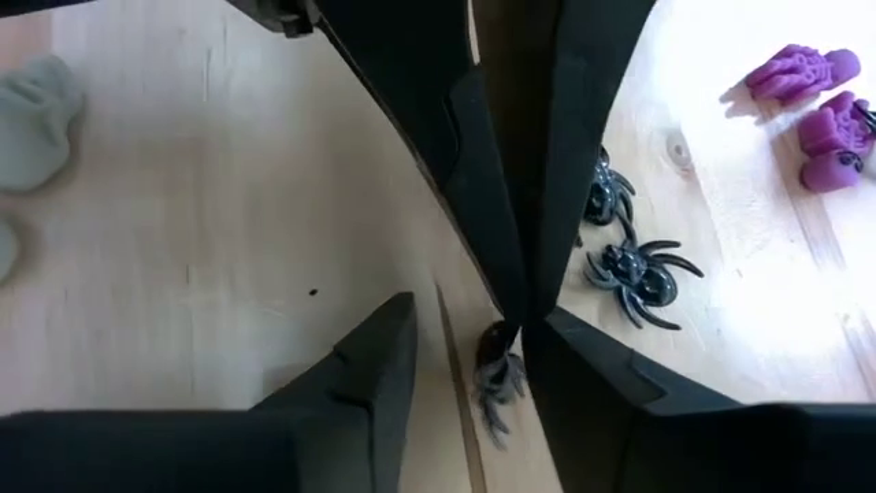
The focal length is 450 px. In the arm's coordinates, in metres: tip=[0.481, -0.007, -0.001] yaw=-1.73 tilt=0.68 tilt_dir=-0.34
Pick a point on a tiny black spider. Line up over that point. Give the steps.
Tiny black spider: pixel (496, 373)
Spot straight below the gripper: (478, 320)
Offset right in the image ≈ 0.003 m
Offset up in the image ≈ -0.013 m
Image right, in the arm's axes = (cos(yaw), sin(yaw)) = (cos(-1.73), sin(-1.73)) = (-0.159, -0.987)
Image up, in the arm's axes = (-sin(yaw), cos(yaw)) = (0.987, -0.159)
Move = offset right × image right + offset up × image up = 0.003 × (-0.159, -0.987) + (-0.013) × (0.987, -0.159) = (-0.013, -0.001) m
Target = tip + move = (0.481, -0.007) + (-0.013, -0.001) = (0.468, -0.008) m
Length of the move = √((-0.013)² + (-0.001)²) = 0.013 m
Lined up before the move (within 0.02 m)? 0.013 < 0.02, so yes
